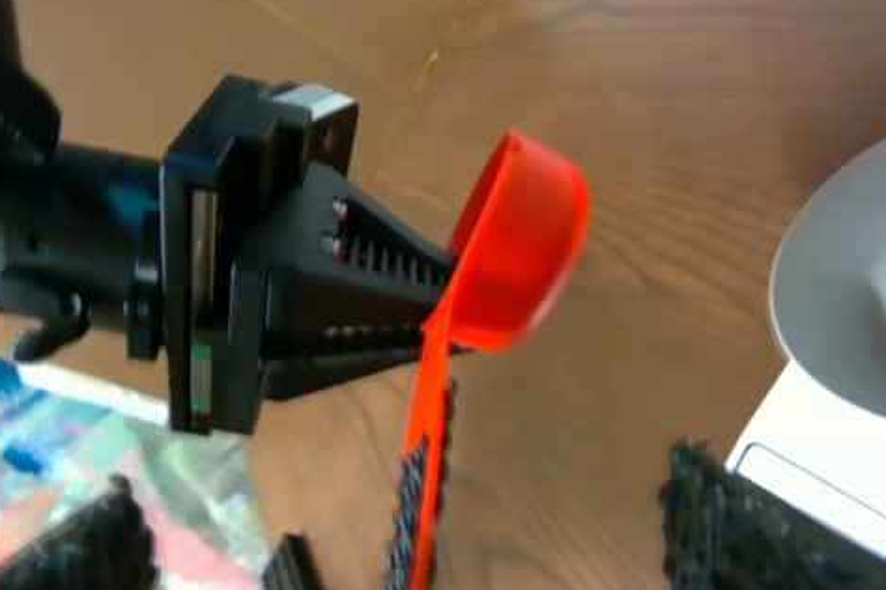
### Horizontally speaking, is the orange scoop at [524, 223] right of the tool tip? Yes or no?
yes

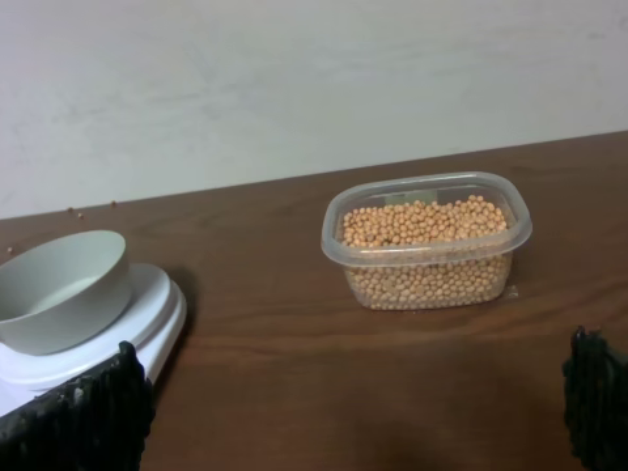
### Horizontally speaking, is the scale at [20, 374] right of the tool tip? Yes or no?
no

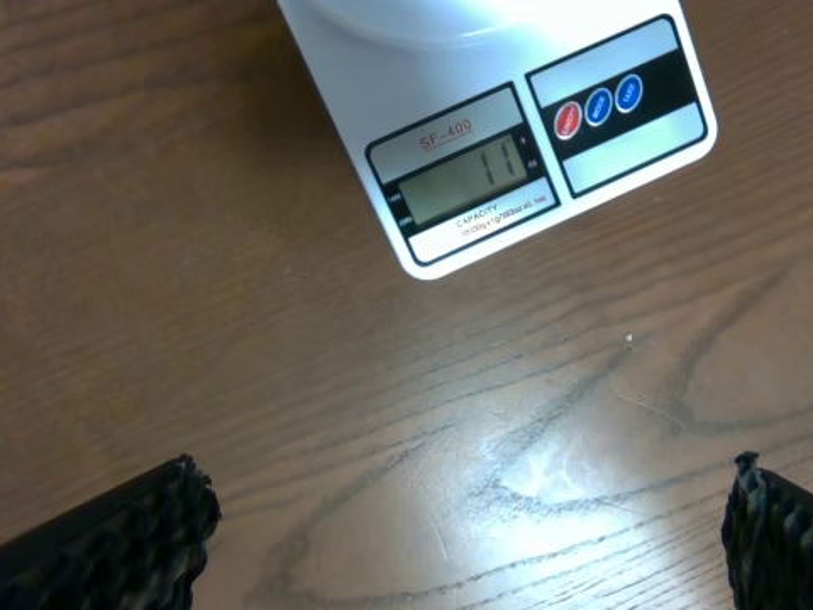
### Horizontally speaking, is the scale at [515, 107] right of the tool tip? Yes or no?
yes

